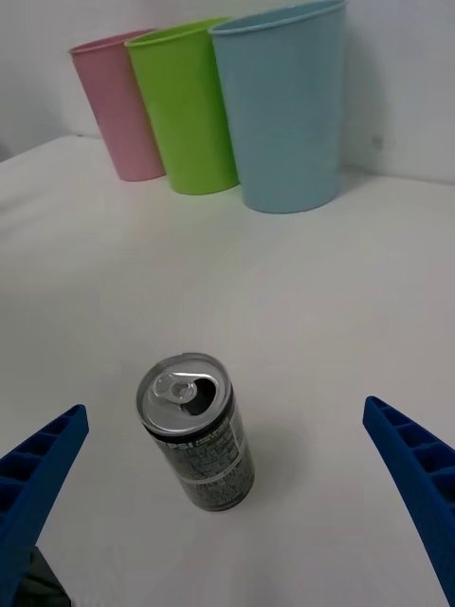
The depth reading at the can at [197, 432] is 18.1 cm.
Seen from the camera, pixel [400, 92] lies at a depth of 48.6 cm.
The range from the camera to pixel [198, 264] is 46.7 cm.
